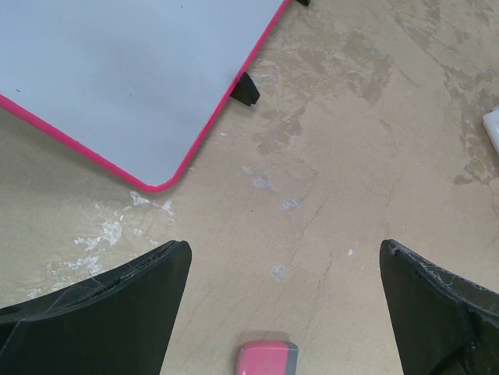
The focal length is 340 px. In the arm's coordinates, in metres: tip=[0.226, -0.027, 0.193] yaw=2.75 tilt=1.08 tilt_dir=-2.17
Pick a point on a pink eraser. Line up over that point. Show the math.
Pink eraser: pixel (267, 357)
Spot straight below the gripper: (221, 254)
Error right in the image: about 0.042 m
Error up in the image: about -0.091 m
Image right, in the arm's axes = (cos(yaw), sin(yaw)) = (cos(2.75), sin(2.75)) = (-0.924, 0.382)
Image up, in the arm's axes = (-sin(yaw), cos(yaw)) = (-0.382, -0.924)
Move = error right * image right + error up * image up = 0.042 * (-0.924, 0.382) + (-0.091) * (-0.382, -0.924) = (-0.004, 0.100) m
New position = tip + move = (0.226, -0.027) + (-0.004, 0.100) = (0.222, 0.073) m
Length of the move = sqrt((-0.004)^2 + 0.100^2) = 0.100 m
Already lined up (within 0.02 m)? 0.100 >= 0.02, so no
